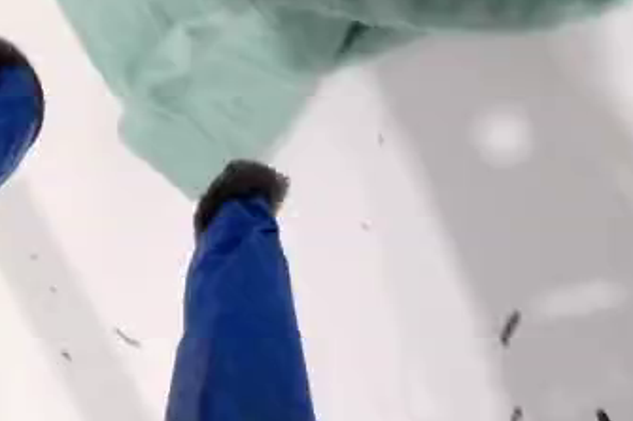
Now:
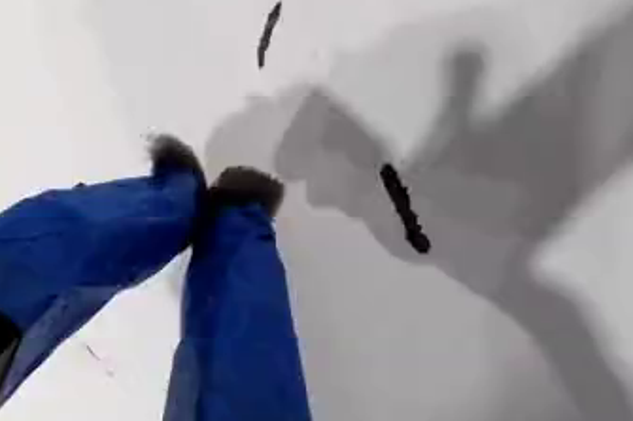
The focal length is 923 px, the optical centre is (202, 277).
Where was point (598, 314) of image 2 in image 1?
out of view
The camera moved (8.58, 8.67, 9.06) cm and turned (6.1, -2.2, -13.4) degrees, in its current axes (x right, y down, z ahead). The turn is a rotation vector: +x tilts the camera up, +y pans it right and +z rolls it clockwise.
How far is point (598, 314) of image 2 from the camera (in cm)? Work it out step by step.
Match in image 1: out of view, so can't triangulate
Depth by eye: about 14.0 cm
